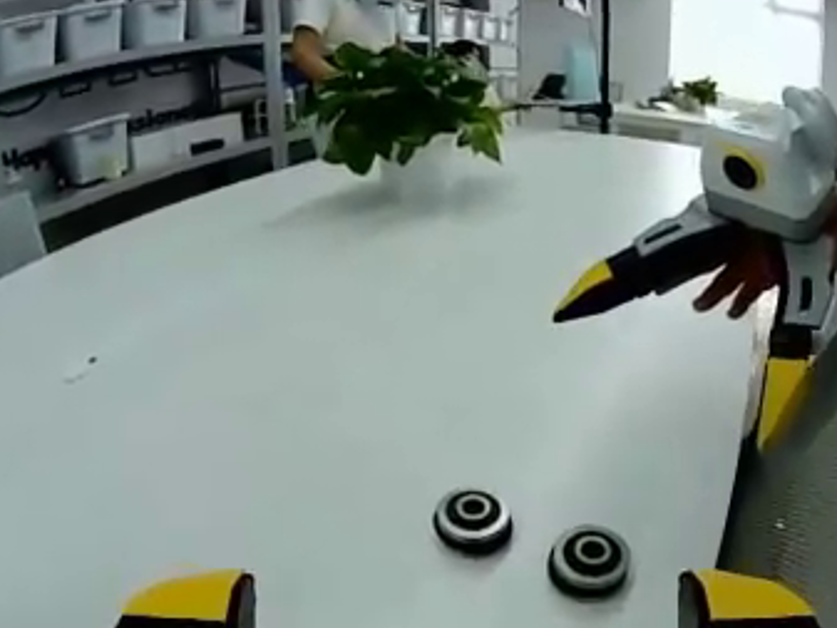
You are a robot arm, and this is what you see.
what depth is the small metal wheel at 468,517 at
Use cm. 27.9 cm.
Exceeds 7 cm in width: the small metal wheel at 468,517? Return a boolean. False
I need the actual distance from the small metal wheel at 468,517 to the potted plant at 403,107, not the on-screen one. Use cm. 74.4 cm.
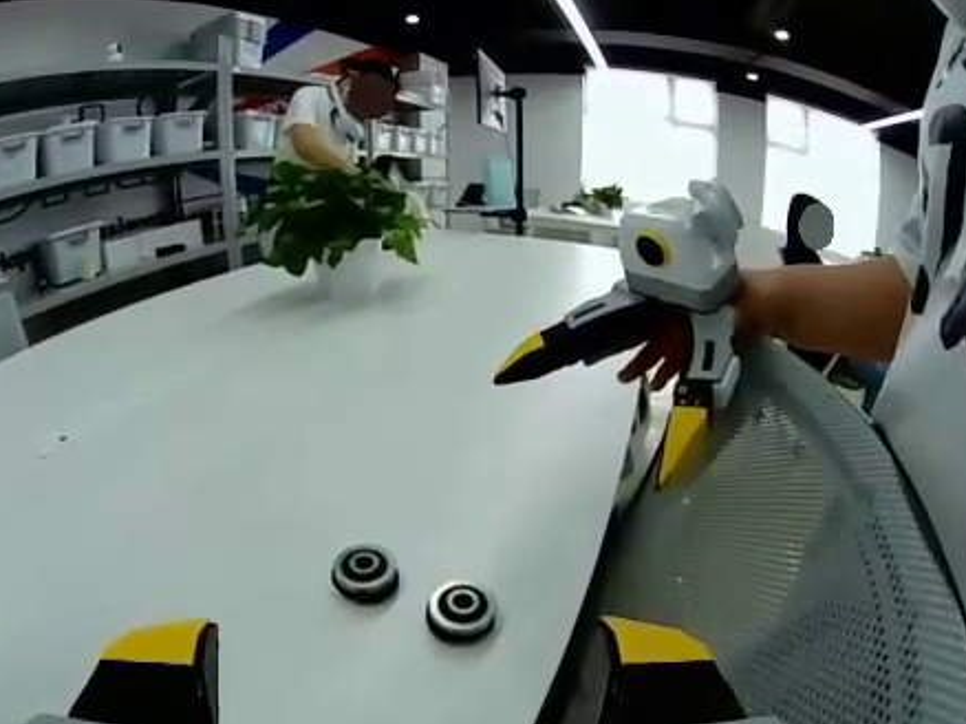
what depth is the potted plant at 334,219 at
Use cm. 84.5 cm.
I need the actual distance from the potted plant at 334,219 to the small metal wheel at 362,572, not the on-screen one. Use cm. 74.5 cm.
